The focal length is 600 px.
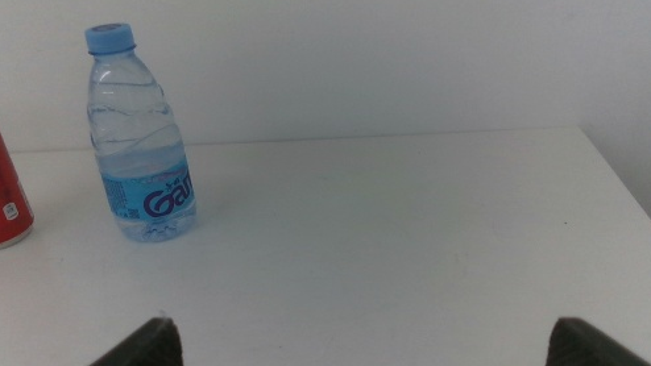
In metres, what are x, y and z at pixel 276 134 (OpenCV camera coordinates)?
(-0.055, -0.053, 0.660)

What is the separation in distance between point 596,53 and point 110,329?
51.0 cm

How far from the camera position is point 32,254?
47.6 centimetres

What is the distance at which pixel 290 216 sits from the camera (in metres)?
0.51

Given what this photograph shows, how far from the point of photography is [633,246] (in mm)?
439

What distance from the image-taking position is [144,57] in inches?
24.59

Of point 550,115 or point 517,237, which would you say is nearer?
point 517,237

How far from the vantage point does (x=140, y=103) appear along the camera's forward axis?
1.454 feet

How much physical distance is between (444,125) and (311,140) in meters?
0.14

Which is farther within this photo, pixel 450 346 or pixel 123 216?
pixel 123 216

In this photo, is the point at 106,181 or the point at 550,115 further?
the point at 550,115

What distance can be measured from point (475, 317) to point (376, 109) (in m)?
0.31

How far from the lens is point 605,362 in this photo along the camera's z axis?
0.307 feet

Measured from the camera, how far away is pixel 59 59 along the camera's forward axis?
0.63 m

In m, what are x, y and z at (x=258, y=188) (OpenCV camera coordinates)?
(-0.062, 0.006, 0.556)

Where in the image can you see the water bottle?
(137, 133)

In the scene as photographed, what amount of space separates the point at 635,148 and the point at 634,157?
0.01m

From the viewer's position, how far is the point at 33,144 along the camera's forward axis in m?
0.68
